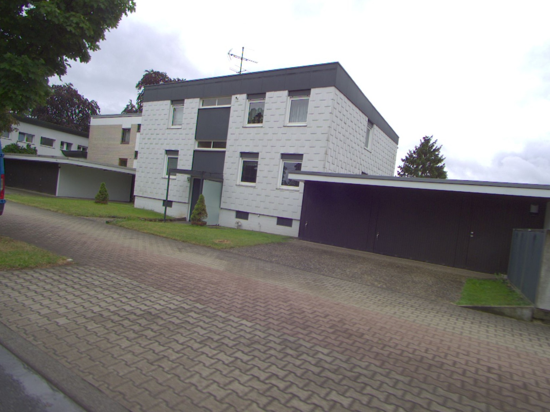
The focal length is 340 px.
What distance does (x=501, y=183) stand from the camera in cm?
843

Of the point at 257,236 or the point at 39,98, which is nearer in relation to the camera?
the point at 39,98

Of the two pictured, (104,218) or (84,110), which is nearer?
(104,218)

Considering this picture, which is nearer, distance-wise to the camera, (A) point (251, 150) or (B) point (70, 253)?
(B) point (70, 253)

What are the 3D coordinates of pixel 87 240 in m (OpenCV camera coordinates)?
(-4.67, 0.83, 8.57)

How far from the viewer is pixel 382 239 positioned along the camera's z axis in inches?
438

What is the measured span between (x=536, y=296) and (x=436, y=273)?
349 centimetres

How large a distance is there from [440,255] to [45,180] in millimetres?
26804

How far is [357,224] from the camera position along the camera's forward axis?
459 inches

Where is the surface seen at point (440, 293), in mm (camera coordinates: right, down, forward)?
(3435, 1742, 6877)

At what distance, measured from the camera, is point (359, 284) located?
6804mm

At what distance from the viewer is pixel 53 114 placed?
60536 millimetres

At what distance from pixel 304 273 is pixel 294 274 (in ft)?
1.11

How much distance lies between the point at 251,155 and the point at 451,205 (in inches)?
366

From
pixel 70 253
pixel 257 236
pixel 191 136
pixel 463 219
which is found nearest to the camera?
pixel 70 253

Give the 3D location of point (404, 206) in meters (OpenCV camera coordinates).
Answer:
(4.20, 0.02, 10.84)

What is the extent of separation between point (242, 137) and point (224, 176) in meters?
2.11

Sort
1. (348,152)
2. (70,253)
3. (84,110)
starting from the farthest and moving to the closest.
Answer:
(84,110), (348,152), (70,253)

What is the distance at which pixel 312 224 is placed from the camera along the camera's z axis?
12.6 meters

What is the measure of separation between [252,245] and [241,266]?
3012 millimetres

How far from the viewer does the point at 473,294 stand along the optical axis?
22.7 ft

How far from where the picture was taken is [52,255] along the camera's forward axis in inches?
256

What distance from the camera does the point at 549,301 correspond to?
5.26 meters
